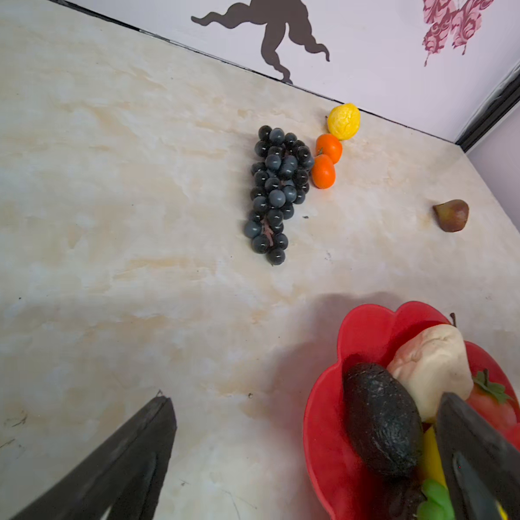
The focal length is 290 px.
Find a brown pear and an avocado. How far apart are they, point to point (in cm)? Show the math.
Brown pear: pixel (453, 212), depth ~ 48.9 cm
Avocado: pixel (383, 424), depth ~ 21.9 cm
Difference across the image ~ 26.3 cm
Depth difference = 48.9 - 21.9 = 27.0 cm
Total distance = sqrt(difference across the image**2 + depth difference**2) = sqrt(26.3**2 + 27.0**2) = 37.7 cm
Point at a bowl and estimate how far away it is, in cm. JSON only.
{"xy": [374, 330], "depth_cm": 28.2}
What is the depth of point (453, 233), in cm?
52.5
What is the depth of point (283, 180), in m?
0.34
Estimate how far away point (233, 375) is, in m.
0.24
